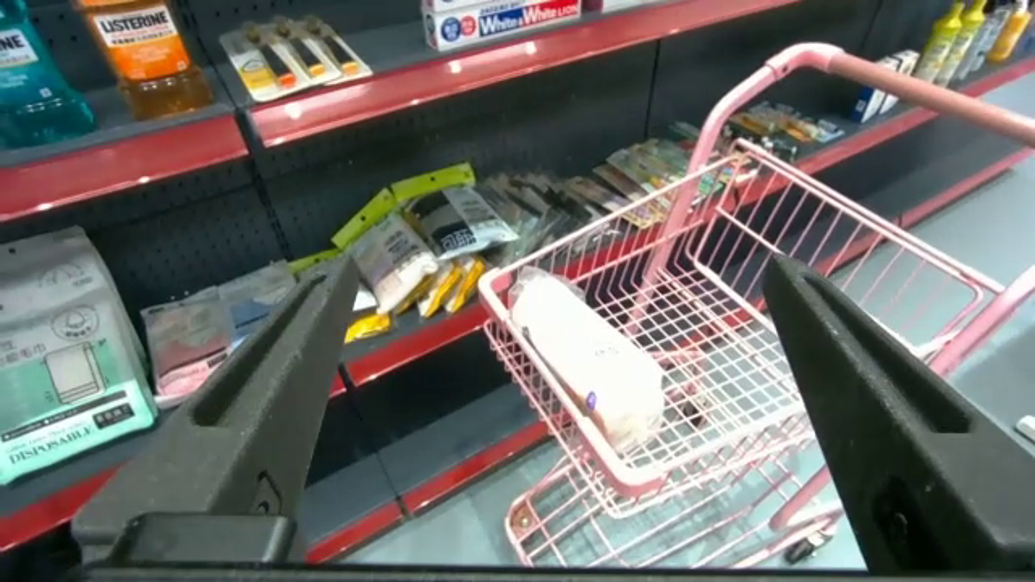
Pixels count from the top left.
Q1. Let's figure out how wide the white package @ 612,377 is. Use mm. A rough figure will do.
A1. 75

Q2. Give me the range from the camera to the blue mouthwash bottle @ 44,112. Use mm. A rough figure will do.
A2. 486

Q3. Estimate the actual length of the white package @ 612,377. Use mm. A rough figure will do.
A3. 228

